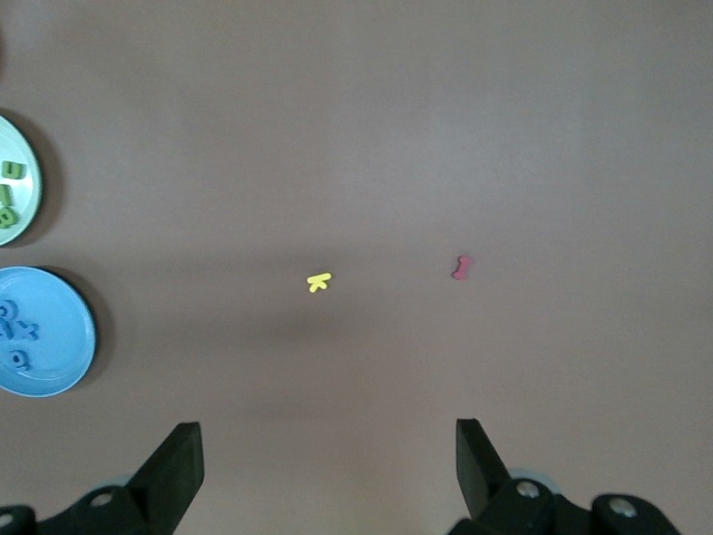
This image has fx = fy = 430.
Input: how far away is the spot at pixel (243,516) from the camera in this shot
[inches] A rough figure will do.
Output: The spot at pixel (243,516) sits about 27 inches away.
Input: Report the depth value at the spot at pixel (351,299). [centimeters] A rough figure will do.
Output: The camera is 62 centimeters from the spot at pixel (351,299).
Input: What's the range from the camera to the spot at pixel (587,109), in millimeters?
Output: The depth is 558 millimeters.
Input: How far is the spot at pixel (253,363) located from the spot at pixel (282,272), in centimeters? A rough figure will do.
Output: Around 15 centimeters, point to point.
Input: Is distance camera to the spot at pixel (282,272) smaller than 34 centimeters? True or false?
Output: False.
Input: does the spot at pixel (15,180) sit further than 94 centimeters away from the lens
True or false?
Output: False.
